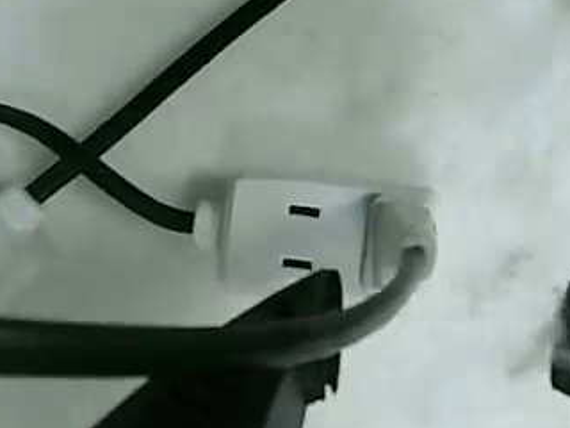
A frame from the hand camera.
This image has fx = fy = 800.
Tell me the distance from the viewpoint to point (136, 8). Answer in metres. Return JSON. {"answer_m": 0.198}
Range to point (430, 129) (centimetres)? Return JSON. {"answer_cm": 19.4}
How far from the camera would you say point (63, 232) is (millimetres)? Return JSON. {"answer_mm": 205}
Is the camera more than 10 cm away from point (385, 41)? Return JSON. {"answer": true}
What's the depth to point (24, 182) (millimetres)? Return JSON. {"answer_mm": 205}
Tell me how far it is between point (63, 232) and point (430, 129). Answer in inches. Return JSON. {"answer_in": 3.6}
